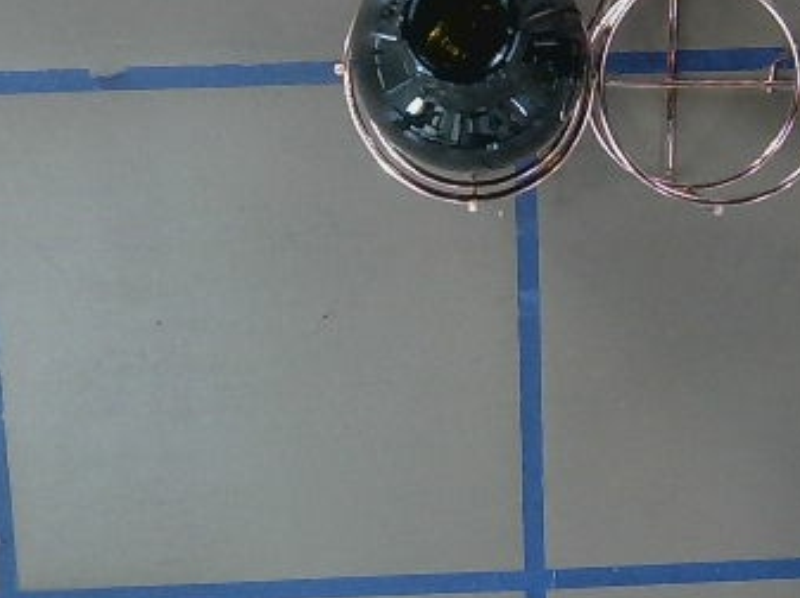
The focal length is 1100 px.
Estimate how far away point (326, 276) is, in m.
0.49
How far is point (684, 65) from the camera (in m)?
0.49
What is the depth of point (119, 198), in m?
0.49
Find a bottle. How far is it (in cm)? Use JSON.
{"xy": [468, 53], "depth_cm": 23.4}
